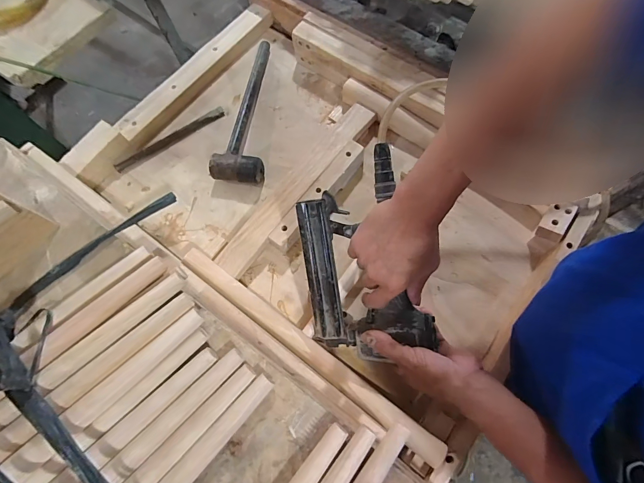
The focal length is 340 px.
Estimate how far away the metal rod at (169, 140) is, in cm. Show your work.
Endpoints: (116, 169), (224, 110)
Real size ~ 23.4 cm
Apparent size = sqrt((224 - 116)**2 + (169 - 110)**2) = 123 px
Depth = focal length * real size / apparent size = 340 * 23.4 / 123 = 64.7 cm
